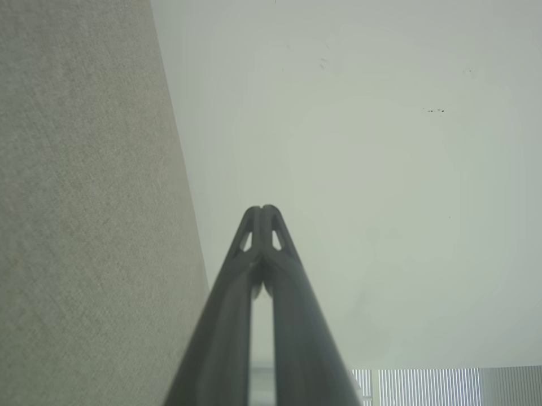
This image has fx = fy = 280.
1. Report the depth value at pixel (280, 103). (Unit: cm)
58.9cm
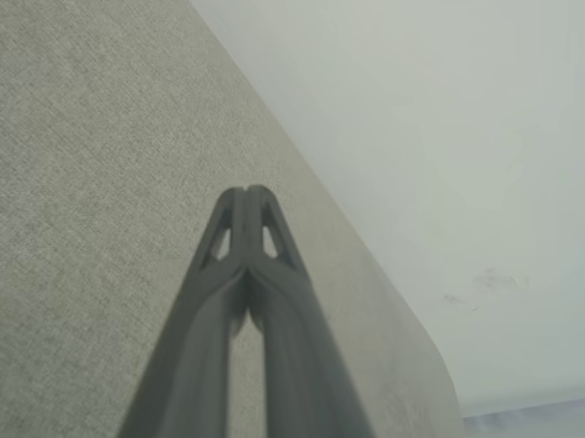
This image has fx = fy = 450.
2. Report the depth value at pixel (530, 207). (Unit: cm)
78.4cm
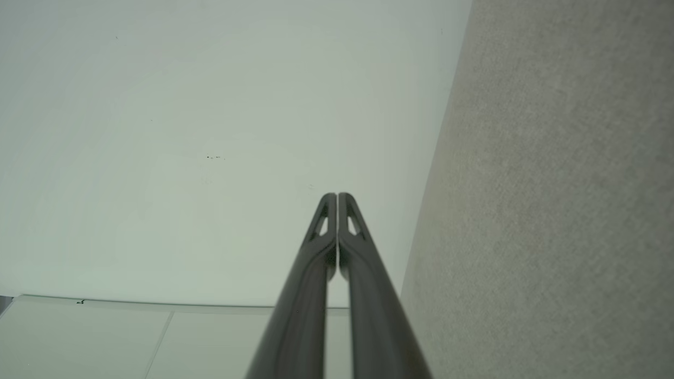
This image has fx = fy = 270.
3. Report the depth value at pixel (159, 151). (Unit: cm)
64.9cm
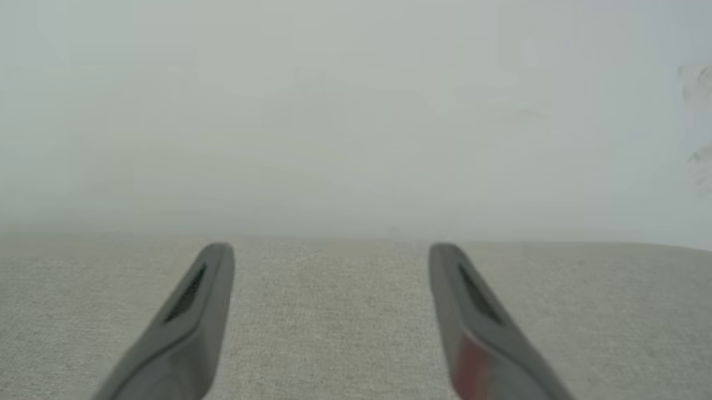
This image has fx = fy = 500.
4. Report the depth value at pixel (709, 364). (Unit: cm)
31.5cm
